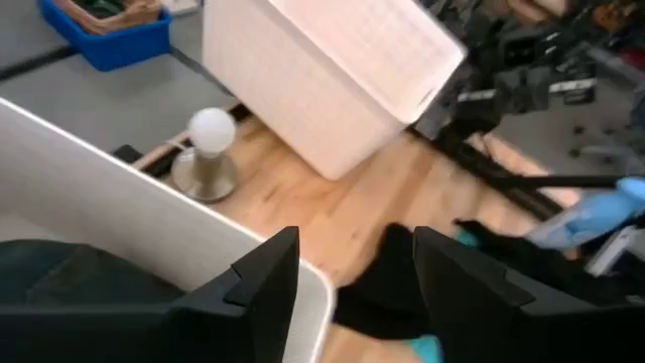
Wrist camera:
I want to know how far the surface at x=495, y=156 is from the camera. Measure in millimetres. 788 millimetres
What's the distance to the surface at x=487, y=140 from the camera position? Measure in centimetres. 81.3 centimetres
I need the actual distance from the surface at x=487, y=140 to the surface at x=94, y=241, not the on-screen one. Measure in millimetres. 821 millimetres
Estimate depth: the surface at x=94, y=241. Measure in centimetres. 36.0 centimetres
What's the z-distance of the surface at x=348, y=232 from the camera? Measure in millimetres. 557 millimetres
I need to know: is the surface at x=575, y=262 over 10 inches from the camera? yes
